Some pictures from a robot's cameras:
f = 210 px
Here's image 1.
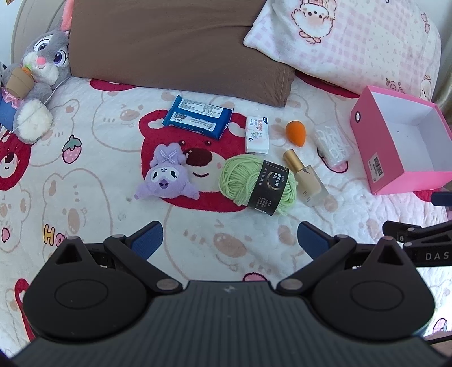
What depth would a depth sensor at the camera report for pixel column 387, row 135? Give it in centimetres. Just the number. 29.7
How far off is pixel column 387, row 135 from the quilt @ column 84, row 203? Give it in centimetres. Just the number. 58.7
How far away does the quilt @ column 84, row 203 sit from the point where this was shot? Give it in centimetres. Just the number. 34.2
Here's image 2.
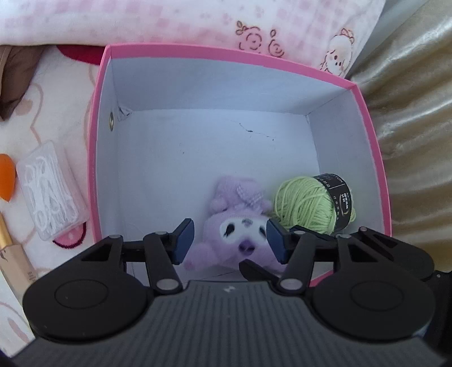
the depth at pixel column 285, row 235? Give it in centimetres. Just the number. 10.8
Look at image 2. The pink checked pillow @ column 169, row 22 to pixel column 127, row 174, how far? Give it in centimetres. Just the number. 18.2
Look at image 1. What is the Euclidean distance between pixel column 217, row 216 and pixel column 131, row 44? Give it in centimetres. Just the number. 44.0
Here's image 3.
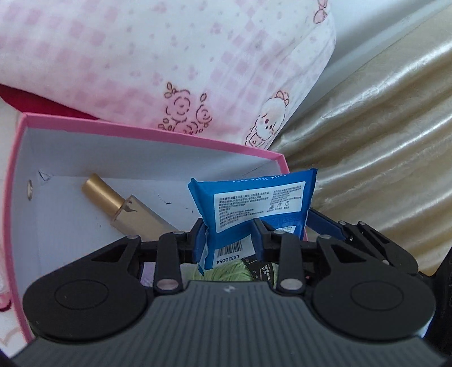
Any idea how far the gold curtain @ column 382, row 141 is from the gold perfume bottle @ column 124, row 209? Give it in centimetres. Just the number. 55.4
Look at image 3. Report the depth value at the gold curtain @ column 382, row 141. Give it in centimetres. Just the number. 42.3
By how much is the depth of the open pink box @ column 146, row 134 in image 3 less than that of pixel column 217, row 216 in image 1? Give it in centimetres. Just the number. 18.3
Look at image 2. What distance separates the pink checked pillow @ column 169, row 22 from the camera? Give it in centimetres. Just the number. 19.1
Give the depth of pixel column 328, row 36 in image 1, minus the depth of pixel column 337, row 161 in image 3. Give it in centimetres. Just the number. -16.7
